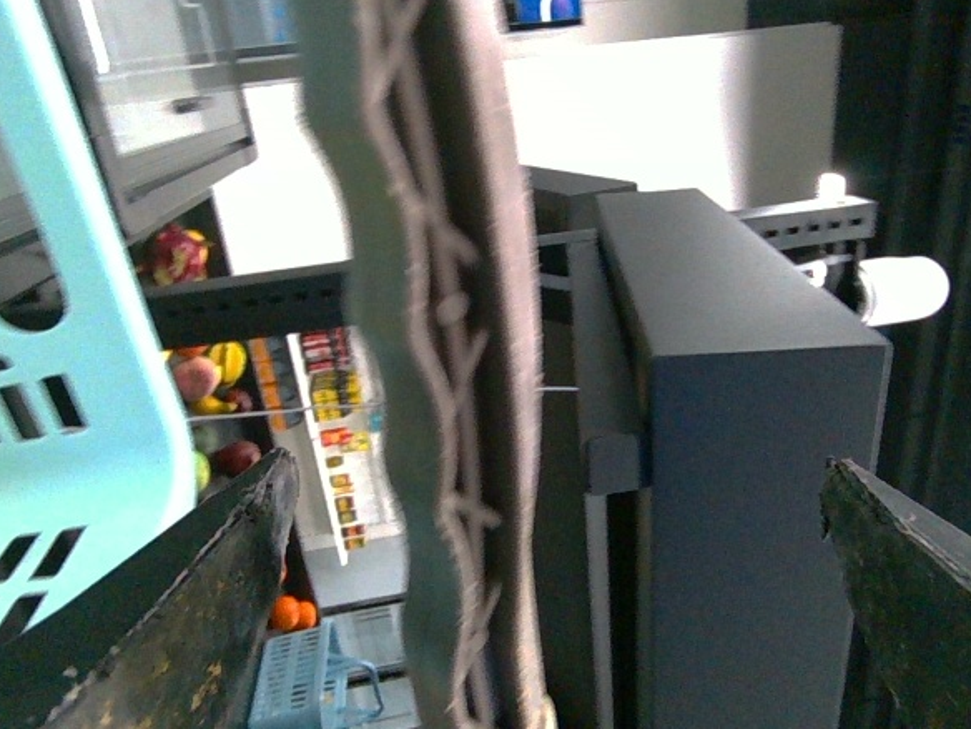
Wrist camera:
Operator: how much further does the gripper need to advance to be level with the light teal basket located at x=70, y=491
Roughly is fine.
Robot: 10 cm ahead.
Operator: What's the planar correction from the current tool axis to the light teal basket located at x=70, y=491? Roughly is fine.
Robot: Shift 16 cm left and 10 cm down.
